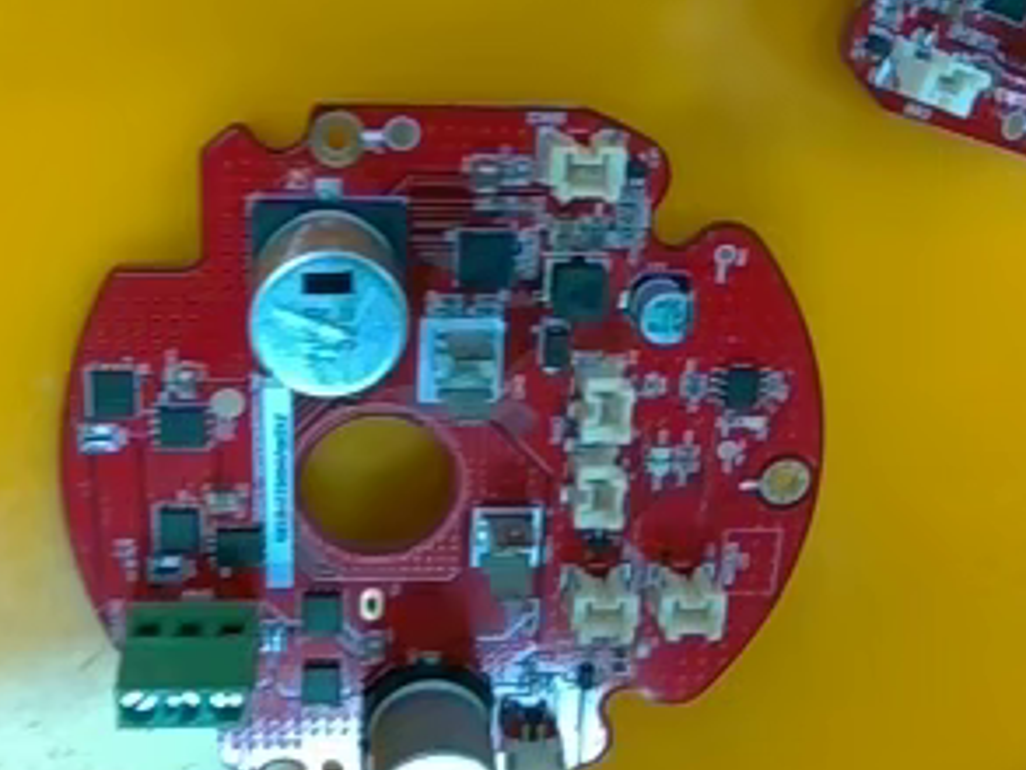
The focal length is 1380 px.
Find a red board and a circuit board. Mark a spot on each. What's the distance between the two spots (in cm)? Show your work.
Red board: at (698, 460), depth ≈ 16.7 cm
Circuit board: at (621, 453), depth ≈ 16.5 cm
Difference across the image ≈ 1.0 cm
Depth difference = 16.7 − 16.5 = 0.2 cm
Straight-line distance = √(difference across the image² + depth difference²) = √(1.0² + 0.2²) = 1.0 cm
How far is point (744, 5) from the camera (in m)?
0.161
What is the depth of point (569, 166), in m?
0.149
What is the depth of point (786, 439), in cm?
16.8
